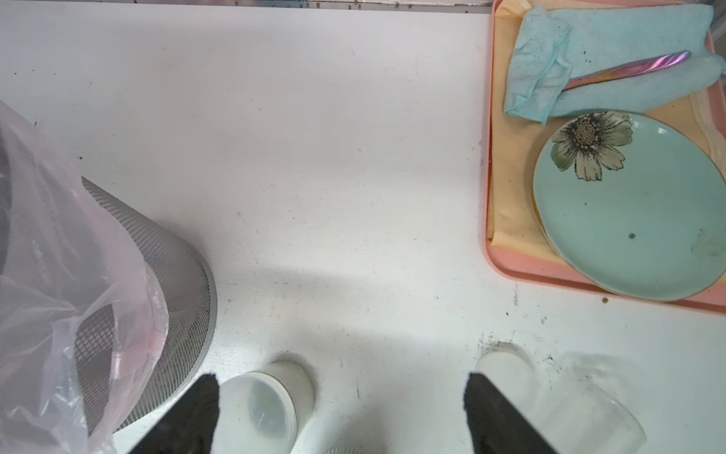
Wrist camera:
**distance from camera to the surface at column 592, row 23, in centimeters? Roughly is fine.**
44 centimeters

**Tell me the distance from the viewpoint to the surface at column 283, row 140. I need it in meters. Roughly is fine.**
0.43 meters

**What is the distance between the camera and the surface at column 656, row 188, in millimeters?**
394 millimeters

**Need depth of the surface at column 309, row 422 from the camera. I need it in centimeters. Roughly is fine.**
35 centimeters

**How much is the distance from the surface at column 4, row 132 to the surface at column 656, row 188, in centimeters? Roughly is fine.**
55 centimeters

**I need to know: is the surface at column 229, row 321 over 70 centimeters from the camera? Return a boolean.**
false

